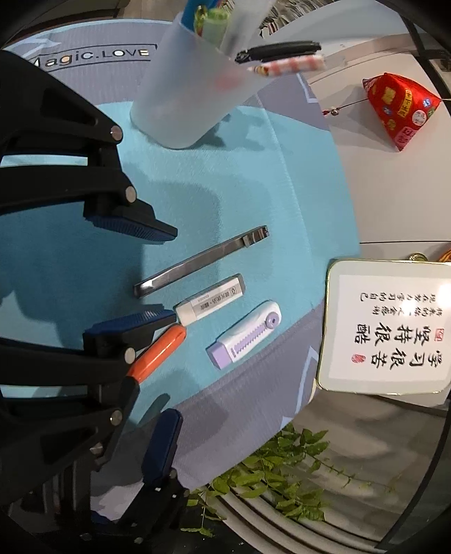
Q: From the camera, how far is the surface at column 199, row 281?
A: 6 in
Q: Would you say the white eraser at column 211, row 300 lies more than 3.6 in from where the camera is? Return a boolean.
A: True
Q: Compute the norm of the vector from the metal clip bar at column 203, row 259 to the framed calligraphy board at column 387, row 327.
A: 10 in
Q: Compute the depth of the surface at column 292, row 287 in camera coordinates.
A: 9 in
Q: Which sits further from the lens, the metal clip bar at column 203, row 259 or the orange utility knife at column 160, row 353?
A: The metal clip bar
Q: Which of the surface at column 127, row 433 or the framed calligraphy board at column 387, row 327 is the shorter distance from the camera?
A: The surface at column 127, row 433
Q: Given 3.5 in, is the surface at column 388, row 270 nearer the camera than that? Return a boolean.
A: False
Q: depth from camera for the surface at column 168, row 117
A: 4 in
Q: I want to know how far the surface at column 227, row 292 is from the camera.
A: 6 in
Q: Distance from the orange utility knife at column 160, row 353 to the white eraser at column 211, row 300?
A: 2 in
